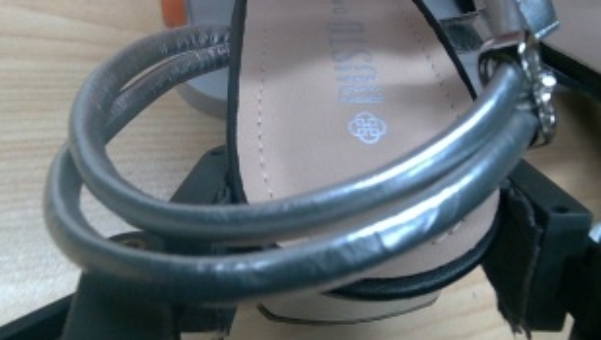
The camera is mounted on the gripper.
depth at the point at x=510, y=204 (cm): 8
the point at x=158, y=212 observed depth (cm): 7
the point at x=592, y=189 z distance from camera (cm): 18
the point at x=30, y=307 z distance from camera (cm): 12
